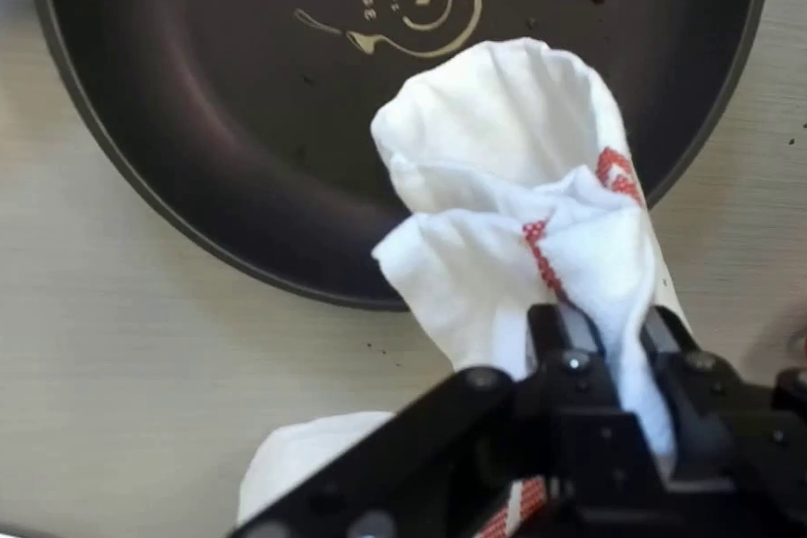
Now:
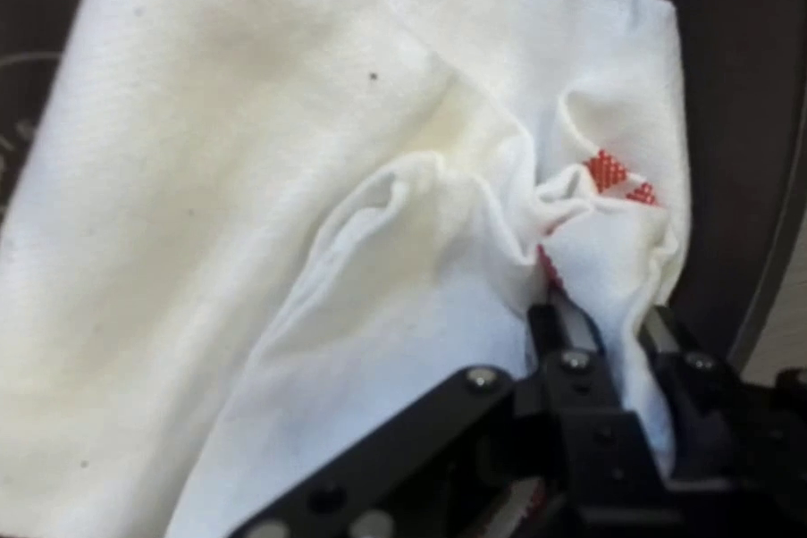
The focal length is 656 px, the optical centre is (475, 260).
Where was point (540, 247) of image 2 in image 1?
moved
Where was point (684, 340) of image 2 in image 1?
on the gripper
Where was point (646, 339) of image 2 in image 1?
on the gripper
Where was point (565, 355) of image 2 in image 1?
on the gripper
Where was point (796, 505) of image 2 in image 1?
on the gripper
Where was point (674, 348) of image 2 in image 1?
on the gripper
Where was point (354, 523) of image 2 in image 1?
on the gripper
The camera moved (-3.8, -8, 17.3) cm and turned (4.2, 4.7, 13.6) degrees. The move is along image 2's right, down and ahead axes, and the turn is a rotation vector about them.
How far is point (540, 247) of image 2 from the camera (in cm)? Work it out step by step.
Match in image 1: it moved, so can't triangulate
Estimated depth ~ 16.6 cm
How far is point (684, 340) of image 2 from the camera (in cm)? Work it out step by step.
Match in image 1: it moves with the camera, so can't triangulate
Estimated depth ~ 14.3 cm
